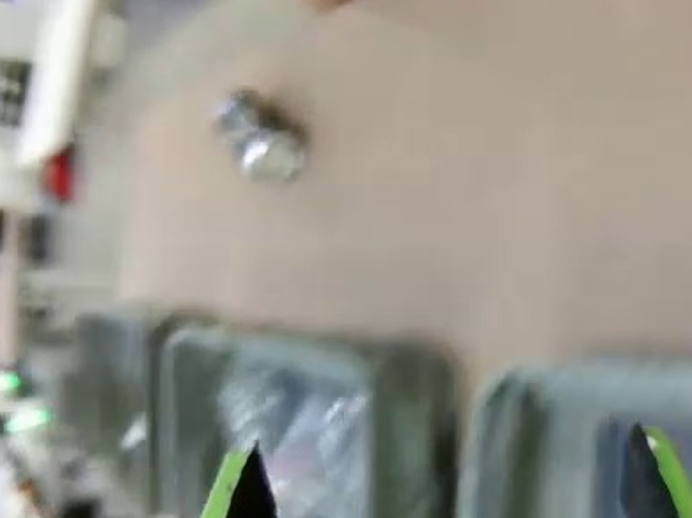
<question>What's the distance to the point at <6, 126> from the camera position? Tell me briefly.</question>
<answer>Roughly 201 in from the viewpoint.</answer>
<question>Camera distance of the point at <43, 109>? Tell me briefly.</question>
<answer>Depth: 76 in.</answer>
<question>What margin of depth does the point at <240, 0> have over the point at <440, 39>? Tell me briefly.</question>
<answer>93 in farther.</answer>
<question>Camera-to-point at <520, 87> range? Tell me briefly.</question>
<answer>15 in, roughly.</answer>
